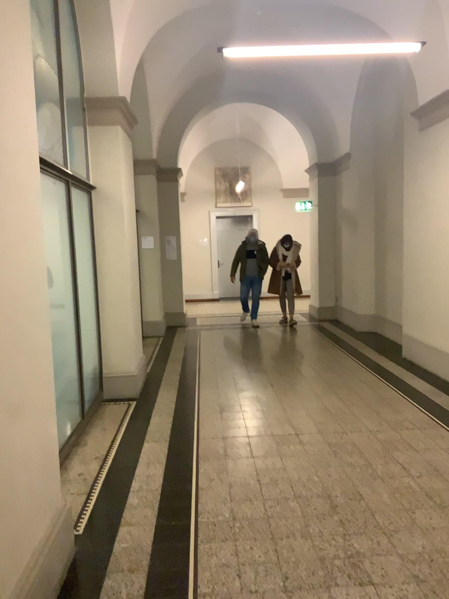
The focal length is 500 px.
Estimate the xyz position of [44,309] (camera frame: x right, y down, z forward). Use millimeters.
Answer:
(-768, 68, 2137)

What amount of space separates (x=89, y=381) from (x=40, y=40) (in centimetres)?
297

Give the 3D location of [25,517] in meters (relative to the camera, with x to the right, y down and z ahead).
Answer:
(-0.79, 0.90, 2.00)

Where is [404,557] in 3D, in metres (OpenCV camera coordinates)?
(0.89, 1.30, 2.45)

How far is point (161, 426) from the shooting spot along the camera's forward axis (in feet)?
14.1

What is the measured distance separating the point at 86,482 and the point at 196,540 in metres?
1.02

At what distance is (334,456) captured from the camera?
3.61 m

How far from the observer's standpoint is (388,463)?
3.46 metres

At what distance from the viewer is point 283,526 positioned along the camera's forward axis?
9.05 feet

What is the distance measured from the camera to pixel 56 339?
384 cm

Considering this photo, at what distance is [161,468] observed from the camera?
351cm

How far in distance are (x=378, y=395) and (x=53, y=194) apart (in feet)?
11.4

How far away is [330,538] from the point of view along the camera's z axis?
104 inches

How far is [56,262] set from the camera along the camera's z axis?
3.80m

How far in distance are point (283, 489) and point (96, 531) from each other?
1160 mm

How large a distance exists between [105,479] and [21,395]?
1.60 metres

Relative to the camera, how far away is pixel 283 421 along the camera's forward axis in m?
4.31
